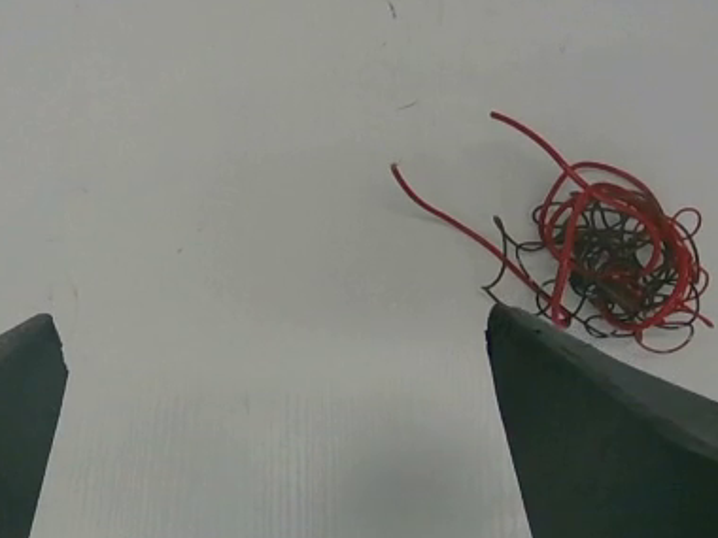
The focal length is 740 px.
Distance between the surface at <533, 201> and the surface at <280, 138> please
Report lengths in inches.
6.0
dist the surface at <554, 452> to the surface at <478, 74>? Report lengths in inches.
14.0
which one closer to camera, the surface at <554, 452> or the surface at <104, 376>?
surface at <554, 452>
Q: distance between the surface at <104, 376> and the surface at <435, 412>? Report lengths in inches.
7.4
Find the distance between the surface at <478, 74> and the camera. Report lengths in inches.
17.4
Please verify whether the lens is less than 7.5 inches from the surface at <516, 104>.
no
From this vantage point, how far off is the surface at <280, 138>? Report lengths in inches.
17.4
From the viewpoint of this shot, is the surface at <533, 201> under 9 inches away?
no
